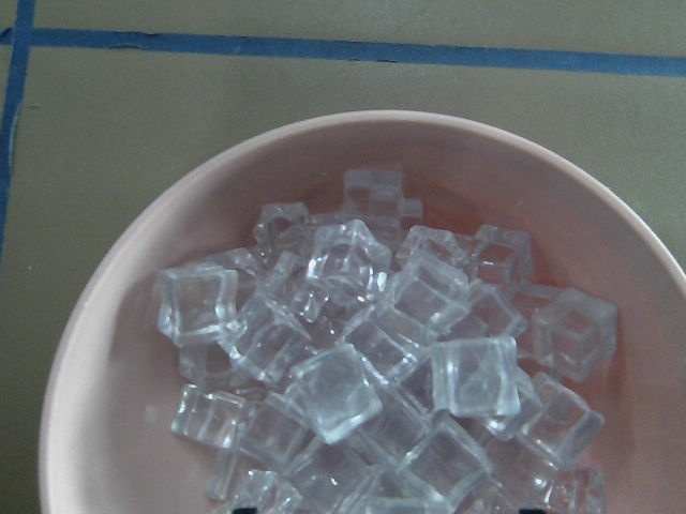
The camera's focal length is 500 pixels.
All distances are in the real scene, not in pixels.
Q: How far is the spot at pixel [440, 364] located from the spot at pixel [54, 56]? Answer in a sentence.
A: The distance of the spot at pixel [440, 364] from the spot at pixel [54, 56] is about 25.0 centimetres.
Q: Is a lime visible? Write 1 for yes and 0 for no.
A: 0
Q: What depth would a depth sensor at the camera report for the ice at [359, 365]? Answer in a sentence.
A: The camera's distance to the ice at [359, 365] comes out to 15.8 centimetres.
